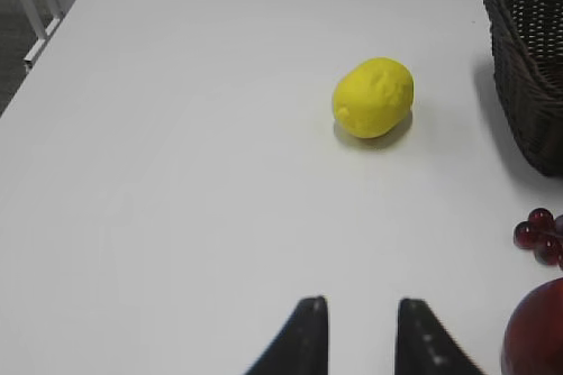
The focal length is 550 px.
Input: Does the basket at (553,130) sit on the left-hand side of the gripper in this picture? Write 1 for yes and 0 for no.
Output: 0
